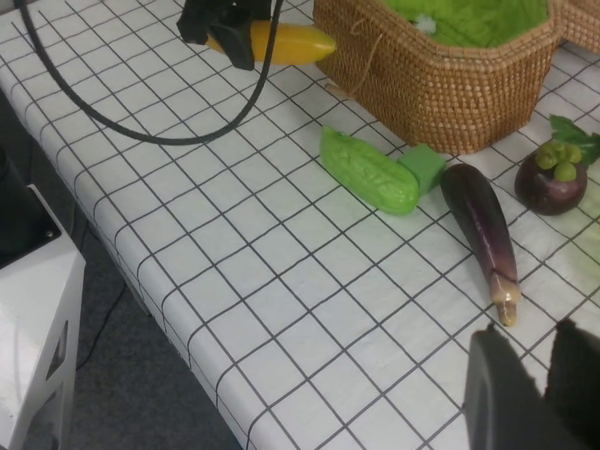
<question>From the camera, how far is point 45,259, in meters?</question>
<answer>~0.571 m</answer>
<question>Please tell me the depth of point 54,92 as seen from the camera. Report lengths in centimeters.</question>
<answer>~71.3 cm</answer>
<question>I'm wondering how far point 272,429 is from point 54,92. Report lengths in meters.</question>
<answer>~0.508 m</answer>
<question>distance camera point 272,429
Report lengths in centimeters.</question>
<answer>~44.2 cm</answer>
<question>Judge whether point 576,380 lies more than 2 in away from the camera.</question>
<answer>yes</answer>
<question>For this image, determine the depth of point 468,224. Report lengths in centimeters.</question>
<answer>~52.2 cm</answer>
